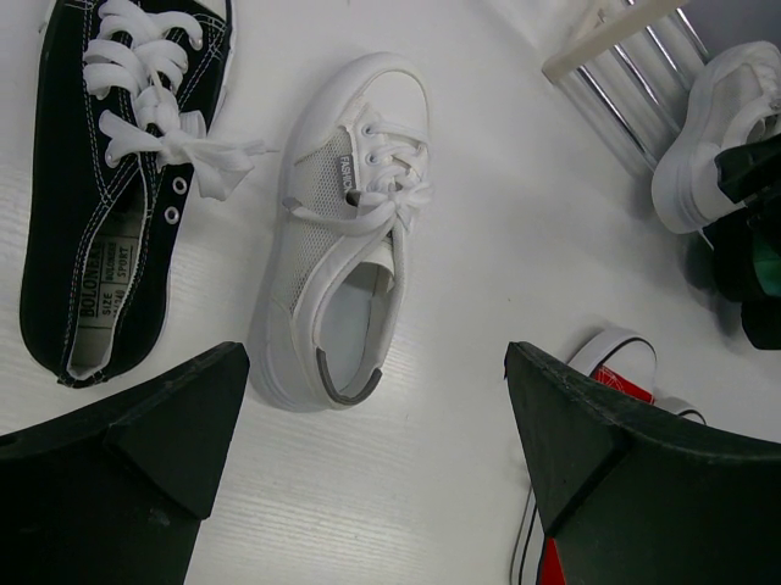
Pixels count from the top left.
Input: Copying the photo's arrangement of the white sneaker seen at column 354, row 182 and the silver rod seen at column 583, row 73 onto a shelf, which side would the white sneaker seen at column 354, row 182 occupy, left or right?
Output: left
Input: If the white sneaker seen at column 354, row 182 and the silver rod seen at column 583, row 73 swapped places, which one would move rightward in the picture, the white sneaker seen at column 354, row 182 or the silver rod seen at column 583, row 73?
Output: the white sneaker
Input: Moving straight at a fixed speed, which of the white sneaker seen at column 354, row 182 or the silver rod seen at column 583, row 73 would take the camera more seconds to touch?
Output: the silver rod
Input: If the image is read out row by row starting from the top, is the black shoe seen at column 110, row 195 reached after the silver rod seen at column 583, row 73?
Output: yes
Input: Suppose someone stood far beyond both objects, looking straight back toward the camera. Which would be nearer to them, the silver rod seen at column 583, row 73 or the white sneaker seen at column 354, row 182?
Output: the silver rod
